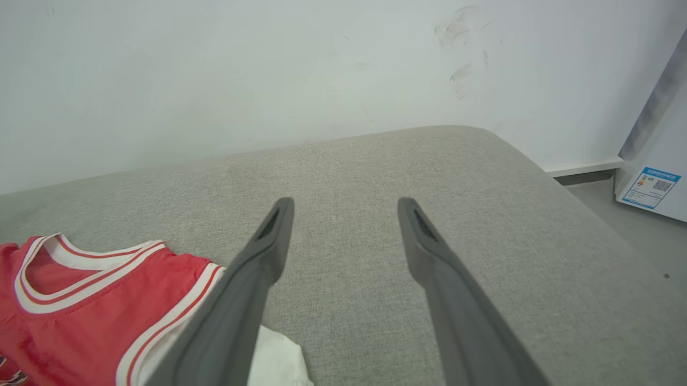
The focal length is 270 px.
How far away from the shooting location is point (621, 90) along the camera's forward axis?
59.5 centimetres

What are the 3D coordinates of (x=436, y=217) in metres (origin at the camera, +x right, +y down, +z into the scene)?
(0.092, 0.026, 0.255)

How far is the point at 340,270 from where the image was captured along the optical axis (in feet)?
0.716

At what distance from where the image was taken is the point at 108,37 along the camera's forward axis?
0.456 meters

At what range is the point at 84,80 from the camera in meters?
0.494

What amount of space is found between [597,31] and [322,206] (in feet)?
2.279

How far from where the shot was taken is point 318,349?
0.570ft

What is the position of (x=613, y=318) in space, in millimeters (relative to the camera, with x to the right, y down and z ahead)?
(187, 89, 169)

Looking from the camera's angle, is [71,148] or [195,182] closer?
[195,182]

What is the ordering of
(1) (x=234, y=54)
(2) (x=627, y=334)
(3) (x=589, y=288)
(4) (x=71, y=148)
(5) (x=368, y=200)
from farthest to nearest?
(4) (x=71, y=148) > (1) (x=234, y=54) > (5) (x=368, y=200) > (3) (x=589, y=288) > (2) (x=627, y=334)

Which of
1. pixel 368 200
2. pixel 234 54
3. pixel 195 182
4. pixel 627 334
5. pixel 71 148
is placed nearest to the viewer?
pixel 627 334

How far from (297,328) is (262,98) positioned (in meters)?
0.482

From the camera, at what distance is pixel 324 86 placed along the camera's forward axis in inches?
21.29

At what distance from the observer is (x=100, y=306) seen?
0.201 m

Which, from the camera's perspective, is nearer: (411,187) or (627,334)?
(627,334)

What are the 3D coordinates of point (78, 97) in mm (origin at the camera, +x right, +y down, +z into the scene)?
(-544, -193, 511)

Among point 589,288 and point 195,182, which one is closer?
point 589,288

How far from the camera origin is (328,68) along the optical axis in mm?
520

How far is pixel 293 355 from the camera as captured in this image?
0.561 feet

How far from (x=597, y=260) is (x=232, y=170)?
0.408m

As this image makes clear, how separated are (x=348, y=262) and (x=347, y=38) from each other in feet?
1.451

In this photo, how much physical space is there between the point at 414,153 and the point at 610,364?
269 mm

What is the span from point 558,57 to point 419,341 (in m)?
0.673
